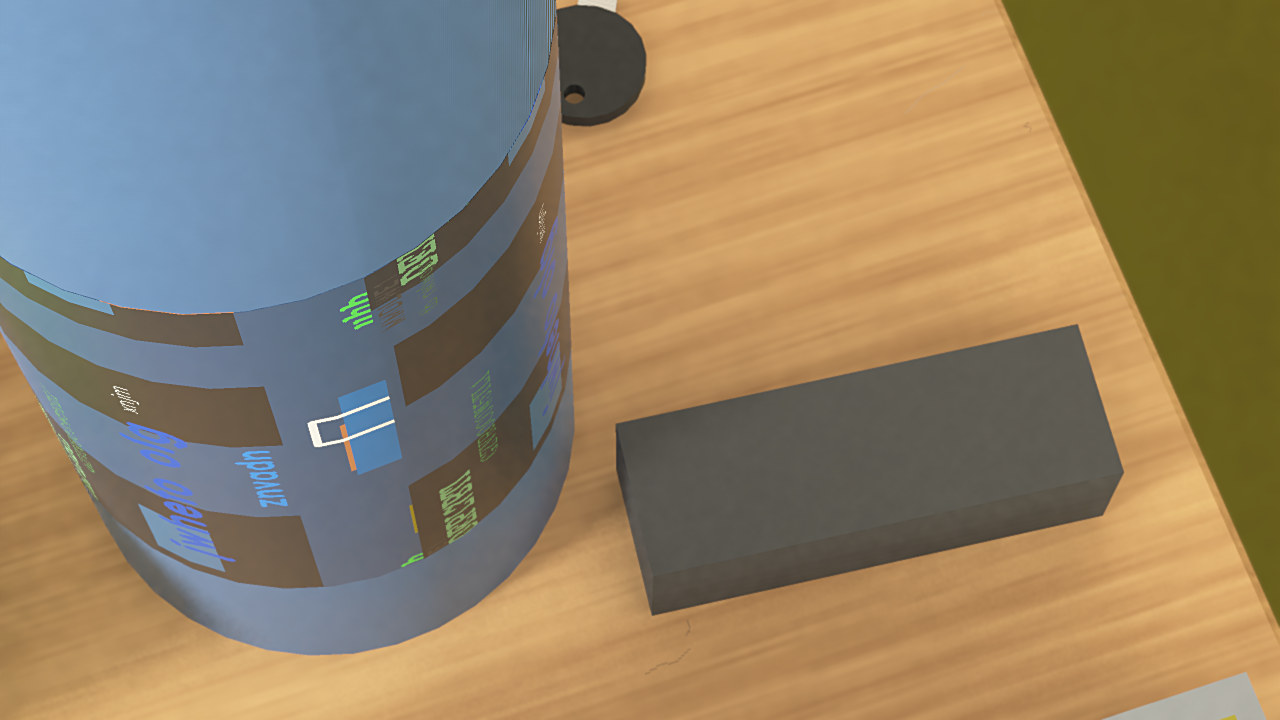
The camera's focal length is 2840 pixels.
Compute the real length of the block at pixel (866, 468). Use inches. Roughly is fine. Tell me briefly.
The estimate for the length of the block at pixel (866, 468) is 3 in.

